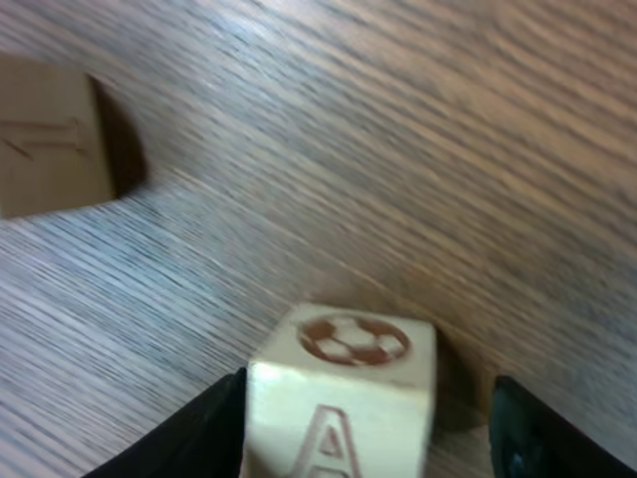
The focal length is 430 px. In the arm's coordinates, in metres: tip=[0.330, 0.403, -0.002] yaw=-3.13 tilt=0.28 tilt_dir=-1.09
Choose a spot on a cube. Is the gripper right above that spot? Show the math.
Cube: pixel (340, 397)
Going straight down, the gripper lands at: (368, 395)
Gap right in the picture: about -0.001 m
Gap up in the picture: about 0.013 m
Picture right, in the arm's axes = (cos(yaw), sin(yaw)) = (cos(-3.13), sin(-3.13)) = (-1.000, -0.012)
Picture up, in the arm's axes = (-sin(yaw), cos(yaw)) = (0.012, -1.000)
Move = gap right * picture right + gap up * picture up = -0.001 * (-1.000, -0.012) + 0.013 * (0.012, -1.000) = (0.001, -0.013) m
New position = tip + move = (0.330, 0.403) + (0.001, -0.013) = (0.331, 0.390) m
Length of the move = sqrt(0.001^2 + (-0.013)^2) = 0.013 m
Lined up (within 0.02 m)? 0.013 < 0.02, so yes
